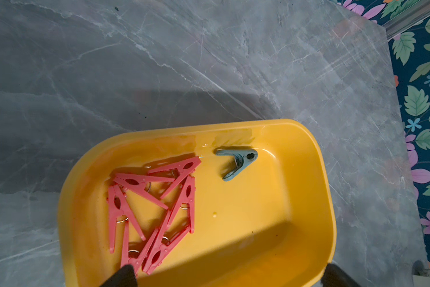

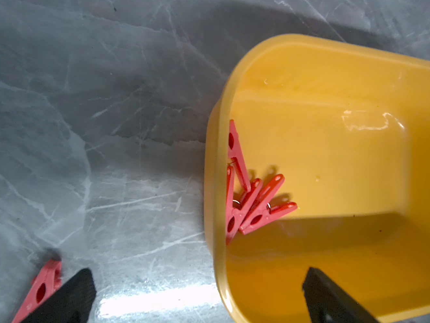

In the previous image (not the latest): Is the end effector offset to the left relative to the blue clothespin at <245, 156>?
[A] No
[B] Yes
B
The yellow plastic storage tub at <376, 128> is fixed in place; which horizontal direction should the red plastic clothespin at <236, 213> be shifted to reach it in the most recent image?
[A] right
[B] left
A
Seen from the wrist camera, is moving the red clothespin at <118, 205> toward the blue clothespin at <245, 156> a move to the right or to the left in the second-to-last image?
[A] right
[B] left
A
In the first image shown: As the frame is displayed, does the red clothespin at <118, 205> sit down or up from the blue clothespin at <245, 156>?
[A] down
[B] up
A
